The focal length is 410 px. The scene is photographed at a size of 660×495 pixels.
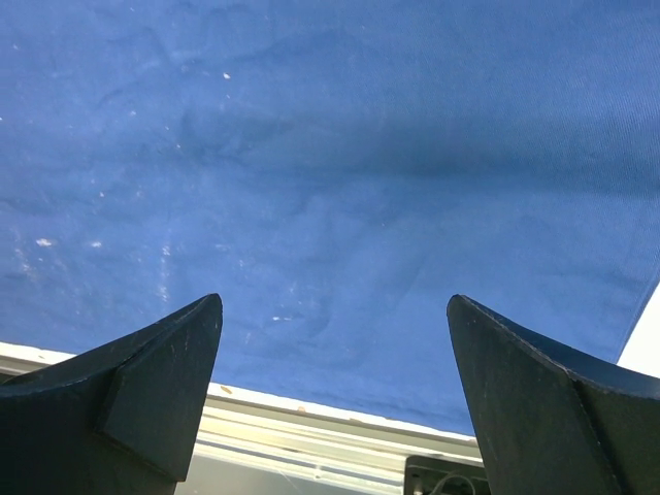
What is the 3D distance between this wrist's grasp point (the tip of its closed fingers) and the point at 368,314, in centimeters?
11.7

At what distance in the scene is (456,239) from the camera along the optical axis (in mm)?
217

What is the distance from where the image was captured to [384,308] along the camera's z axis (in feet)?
0.84

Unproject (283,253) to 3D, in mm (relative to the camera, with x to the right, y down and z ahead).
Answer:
(-34, -1, 252)

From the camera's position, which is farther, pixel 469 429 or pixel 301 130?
pixel 469 429

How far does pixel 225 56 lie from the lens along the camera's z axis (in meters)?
0.19

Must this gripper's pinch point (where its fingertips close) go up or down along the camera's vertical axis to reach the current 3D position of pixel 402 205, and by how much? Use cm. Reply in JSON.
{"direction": "up", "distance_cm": 4.3}

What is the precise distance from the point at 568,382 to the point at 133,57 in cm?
22.4

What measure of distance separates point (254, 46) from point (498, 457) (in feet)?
0.60

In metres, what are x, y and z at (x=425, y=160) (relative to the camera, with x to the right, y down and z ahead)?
(0.041, -0.044, 0.192)

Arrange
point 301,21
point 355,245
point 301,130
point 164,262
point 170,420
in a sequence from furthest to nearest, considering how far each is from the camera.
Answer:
point 164,262
point 355,245
point 301,130
point 301,21
point 170,420

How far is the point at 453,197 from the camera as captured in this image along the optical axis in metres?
0.20

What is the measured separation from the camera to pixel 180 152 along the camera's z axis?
0.720 feet

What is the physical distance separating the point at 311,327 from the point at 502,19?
0.678ft

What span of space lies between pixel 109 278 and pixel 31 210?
0.225ft

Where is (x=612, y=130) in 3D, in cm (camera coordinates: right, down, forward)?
(11.3, -5.1, 16.5)

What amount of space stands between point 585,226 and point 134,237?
268 millimetres

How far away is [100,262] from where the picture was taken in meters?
0.30

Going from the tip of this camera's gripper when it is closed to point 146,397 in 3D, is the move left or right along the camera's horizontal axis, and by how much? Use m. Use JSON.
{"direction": "left", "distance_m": 0.042}

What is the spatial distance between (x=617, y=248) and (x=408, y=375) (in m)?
0.15

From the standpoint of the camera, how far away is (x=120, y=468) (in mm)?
80

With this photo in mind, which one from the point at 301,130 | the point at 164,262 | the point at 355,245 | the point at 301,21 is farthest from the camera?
the point at 164,262

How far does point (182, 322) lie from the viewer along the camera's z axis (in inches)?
4.36

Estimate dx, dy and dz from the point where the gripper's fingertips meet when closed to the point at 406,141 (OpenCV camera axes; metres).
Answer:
(0.033, -0.070, 0.039)

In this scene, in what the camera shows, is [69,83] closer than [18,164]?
Yes

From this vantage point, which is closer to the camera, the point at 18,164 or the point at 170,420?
the point at 170,420

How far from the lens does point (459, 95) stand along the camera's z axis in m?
0.17
